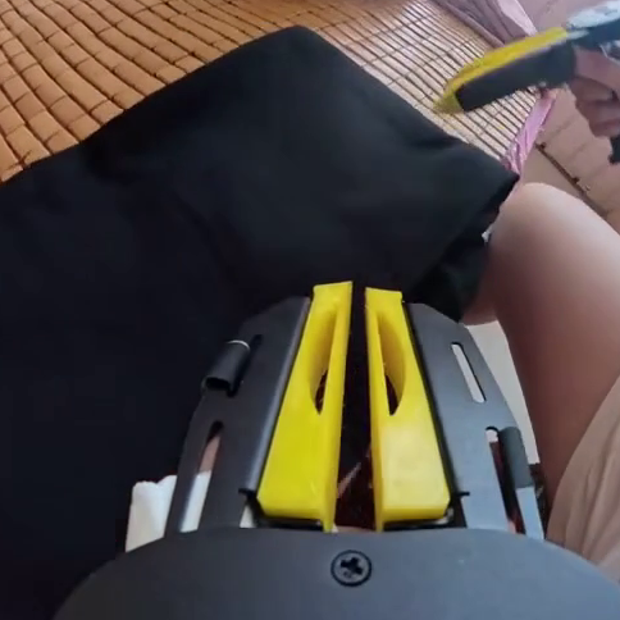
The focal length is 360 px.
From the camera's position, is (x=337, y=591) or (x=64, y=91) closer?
(x=337, y=591)

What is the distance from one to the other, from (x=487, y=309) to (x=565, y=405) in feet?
0.73

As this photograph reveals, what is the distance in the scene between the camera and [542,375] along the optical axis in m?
0.35

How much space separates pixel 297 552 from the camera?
0.167 ft

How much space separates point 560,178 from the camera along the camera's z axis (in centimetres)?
160.1

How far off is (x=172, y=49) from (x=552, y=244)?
0.54m

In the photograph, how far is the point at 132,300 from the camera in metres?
0.25

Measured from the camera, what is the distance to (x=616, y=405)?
255mm

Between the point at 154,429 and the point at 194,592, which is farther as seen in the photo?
the point at 154,429

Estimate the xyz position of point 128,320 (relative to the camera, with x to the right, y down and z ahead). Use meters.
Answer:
(-0.130, 0.009, 0.244)

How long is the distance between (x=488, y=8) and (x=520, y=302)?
28.09 inches

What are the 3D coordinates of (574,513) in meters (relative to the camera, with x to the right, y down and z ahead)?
(0.251, 0.208, 0.262)

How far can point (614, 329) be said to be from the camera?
0.924ft

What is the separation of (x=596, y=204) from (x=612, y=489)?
2060 millimetres

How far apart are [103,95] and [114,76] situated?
0.04m

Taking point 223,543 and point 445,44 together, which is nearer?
point 223,543

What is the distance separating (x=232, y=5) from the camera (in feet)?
1.41

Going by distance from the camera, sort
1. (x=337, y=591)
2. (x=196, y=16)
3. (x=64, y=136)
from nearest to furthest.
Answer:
(x=337, y=591) < (x=64, y=136) < (x=196, y=16)

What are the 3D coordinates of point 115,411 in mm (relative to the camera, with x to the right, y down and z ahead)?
(-134, 70, 227)

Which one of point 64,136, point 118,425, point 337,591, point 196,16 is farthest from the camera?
point 196,16

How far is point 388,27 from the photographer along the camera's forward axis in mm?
509

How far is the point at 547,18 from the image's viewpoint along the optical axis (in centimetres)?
109.3

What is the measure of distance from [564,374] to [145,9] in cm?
72.7
